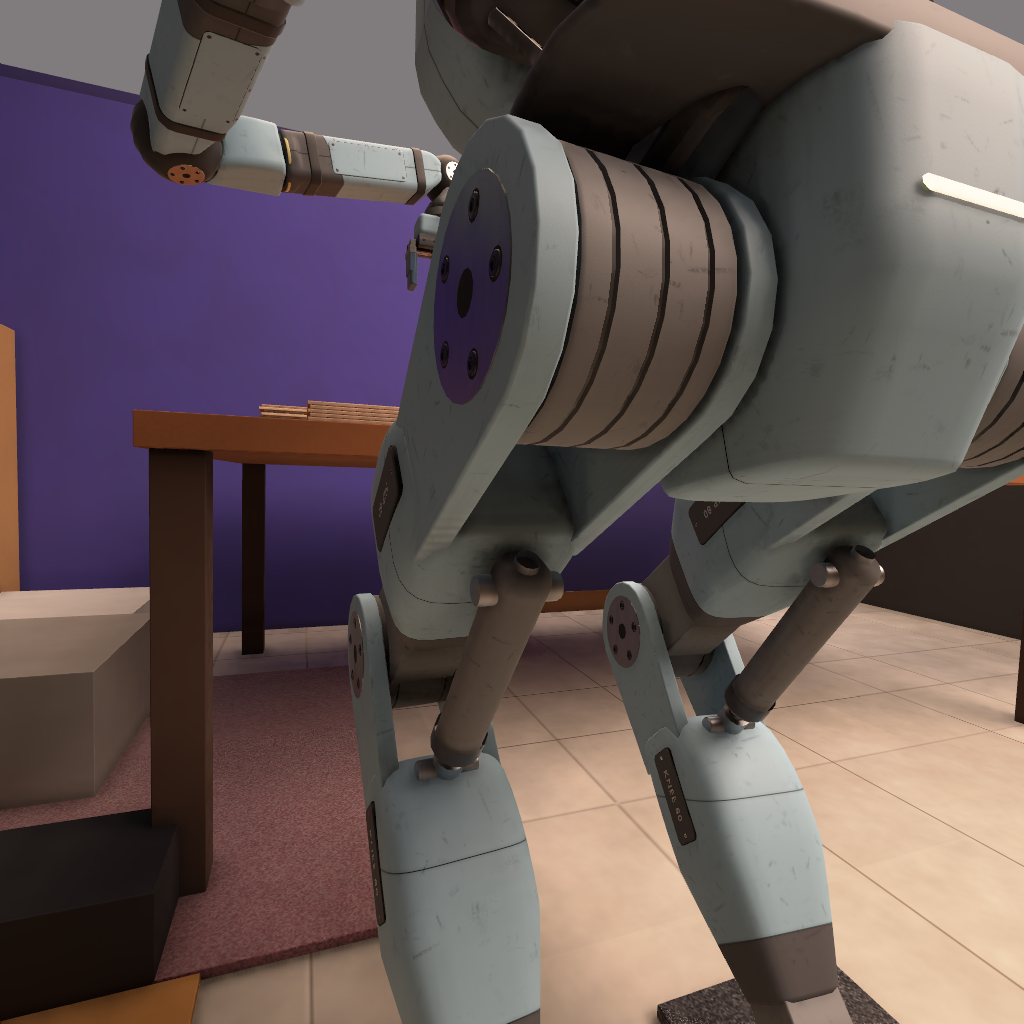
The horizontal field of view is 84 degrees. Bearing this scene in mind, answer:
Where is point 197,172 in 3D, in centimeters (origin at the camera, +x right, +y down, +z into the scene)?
(-40.9, -44.2, 73.4)

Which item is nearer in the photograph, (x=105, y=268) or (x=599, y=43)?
(x=599, y=43)

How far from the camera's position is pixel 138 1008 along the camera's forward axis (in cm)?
65.7

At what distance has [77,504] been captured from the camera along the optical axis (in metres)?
2.054

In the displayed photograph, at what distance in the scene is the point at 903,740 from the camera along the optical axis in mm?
1456

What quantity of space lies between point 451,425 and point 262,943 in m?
0.819

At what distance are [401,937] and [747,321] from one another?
48.4 centimetres

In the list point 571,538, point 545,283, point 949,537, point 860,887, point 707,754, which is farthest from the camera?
point 949,537

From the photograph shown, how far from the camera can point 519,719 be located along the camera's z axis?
1.514 metres

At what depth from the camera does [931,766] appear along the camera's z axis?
4.340 ft

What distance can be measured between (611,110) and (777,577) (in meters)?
0.397

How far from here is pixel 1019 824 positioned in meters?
1.100

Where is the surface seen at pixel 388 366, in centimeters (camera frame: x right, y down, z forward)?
(-52.6, -61.9, 240.2)

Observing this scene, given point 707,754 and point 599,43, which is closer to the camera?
point 599,43

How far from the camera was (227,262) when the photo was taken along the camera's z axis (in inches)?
85.42

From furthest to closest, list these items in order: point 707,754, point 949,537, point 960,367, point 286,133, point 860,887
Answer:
point 949,537, point 860,887, point 286,133, point 707,754, point 960,367

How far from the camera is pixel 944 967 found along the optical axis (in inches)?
30.06

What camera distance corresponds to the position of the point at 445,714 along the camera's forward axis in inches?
17.75

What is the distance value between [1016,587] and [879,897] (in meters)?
2.345

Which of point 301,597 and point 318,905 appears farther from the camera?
point 301,597

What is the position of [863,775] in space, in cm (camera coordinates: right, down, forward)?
(79.2, 59.4, 127.1)

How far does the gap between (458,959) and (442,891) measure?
0.150 ft

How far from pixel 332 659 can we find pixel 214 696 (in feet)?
1.459
